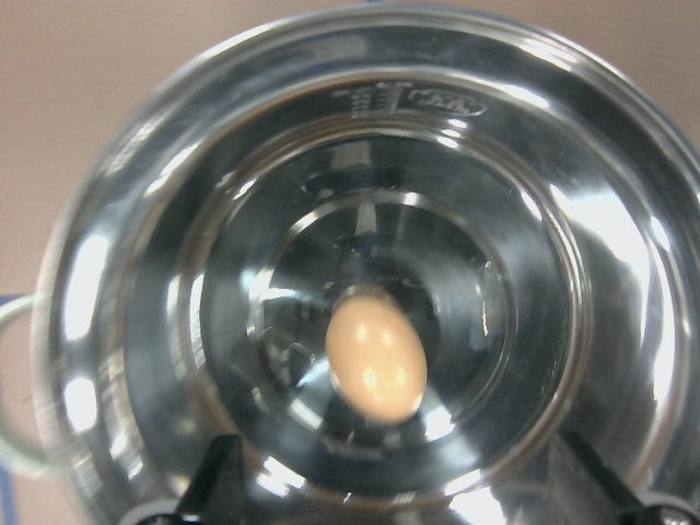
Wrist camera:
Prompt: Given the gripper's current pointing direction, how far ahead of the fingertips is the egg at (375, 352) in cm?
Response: 7.3 cm

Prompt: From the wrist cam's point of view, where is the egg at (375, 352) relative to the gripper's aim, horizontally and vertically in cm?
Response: 0.3 cm to the left; 0.9 cm up

